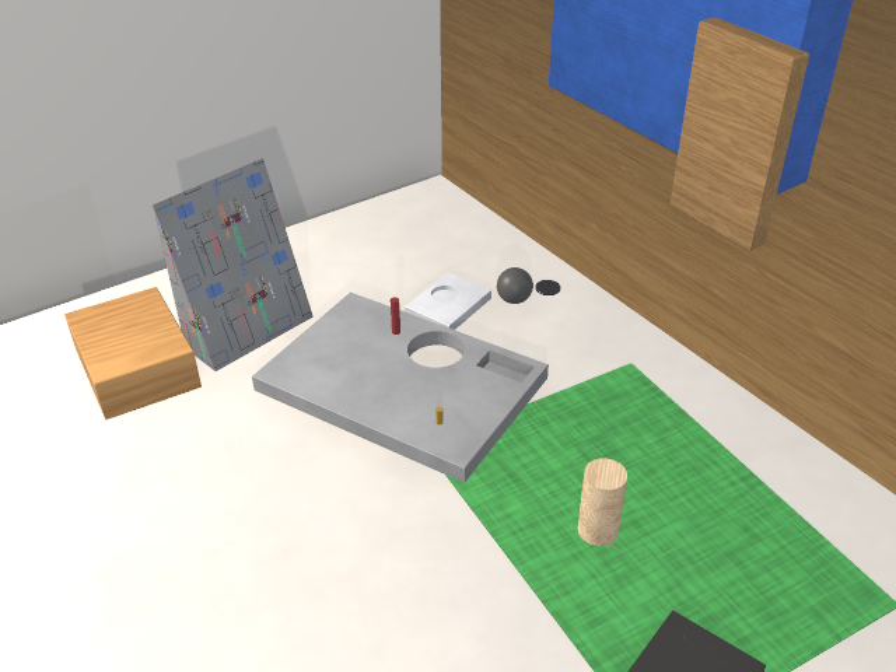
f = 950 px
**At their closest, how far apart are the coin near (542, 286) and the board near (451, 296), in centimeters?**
4.5

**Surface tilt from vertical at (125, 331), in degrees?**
90

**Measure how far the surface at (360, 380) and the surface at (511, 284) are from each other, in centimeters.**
17.7

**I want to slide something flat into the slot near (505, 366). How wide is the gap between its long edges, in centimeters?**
2.4

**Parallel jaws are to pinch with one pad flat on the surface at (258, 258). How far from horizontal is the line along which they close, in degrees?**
17

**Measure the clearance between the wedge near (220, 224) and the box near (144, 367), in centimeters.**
0.4

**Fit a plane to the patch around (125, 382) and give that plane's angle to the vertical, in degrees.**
1

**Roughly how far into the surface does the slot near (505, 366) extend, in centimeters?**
1.2

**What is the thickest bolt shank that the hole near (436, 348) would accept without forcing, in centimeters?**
4.9

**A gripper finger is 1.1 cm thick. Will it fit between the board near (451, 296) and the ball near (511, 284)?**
no

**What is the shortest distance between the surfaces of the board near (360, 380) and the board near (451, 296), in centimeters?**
1.0

